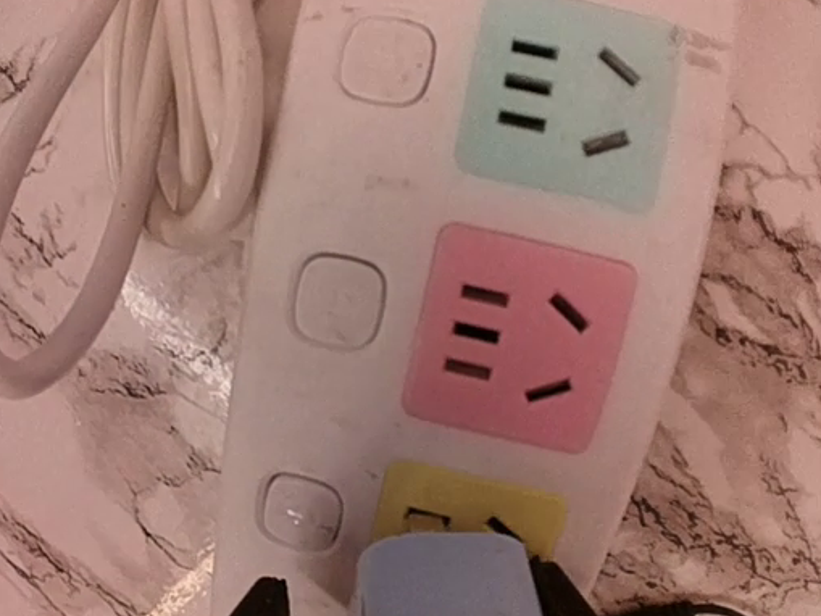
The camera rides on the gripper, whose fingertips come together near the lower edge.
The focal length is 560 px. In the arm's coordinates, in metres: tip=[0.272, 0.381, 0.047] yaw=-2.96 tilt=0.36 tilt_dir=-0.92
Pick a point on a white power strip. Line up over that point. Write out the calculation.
White power strip: pixel (487, 195)
Going straight down, the gripper lands at: (419, 513)
Offset right in the picture ≈ 0.015 m
Offset up in the picture ≈ 0.071 m
Picture right, in the arm's axes = (cos(yaw), sin(yaw)) = (cos(-2.96), sin(-2.96)) = (-0.984, -0.181)
Picture up, in the arm's axes = (-sin(yaw), cos(yaw)) = (0.181, -0.984)
Move = offset right × picture right + offset up × picture up = 0.015 × (-0.984, -0.181) + 0.071 × (0.181, -0.984) = (-0.002, -0.073) m
New position = tip + move = (0.272, 0.381) + (-0.002, -0.073) = (0.270, 0.308) m
Distance to move = √((-0.002)² + (-0.073)²) = 0.073 m
Lined up already (within 0.02 m)? 0.073 ≥ 0.02, so no
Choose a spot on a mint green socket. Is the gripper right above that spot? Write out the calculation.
Mint green socket: pixel (573, 74)
Going straight down, the gripper lands at: (419, 513)
Offset right in the picture ≈ 0.030 m
Offset up in the picture ≈ 0.091 m
Picture right, in the arm's axes = (cos(yaw), sin(yaw)) = (cos(-2.96), sin(-2.96)) = (-0.984, -0.181)
Picture up, in the arm's axes = (-sin(yaw), cos(yaw)) = (0.181, -0.984)
Move = offset right × picture right + offset up × picture up = 0.030 × (-0.984, -0.181) + 0.091 × (0.181, -0.984) = (-0.013, -0.095) m
New position = tip + move = (0.272, 0.381) + (-0.013, -0.095) = (0.259, 0.286) m
Distance to move = √((-0.013)² + (-0.095)²) = 0.096 m
Lined up (within 0.02 m)? 0.096 ≥ 0.02, so no
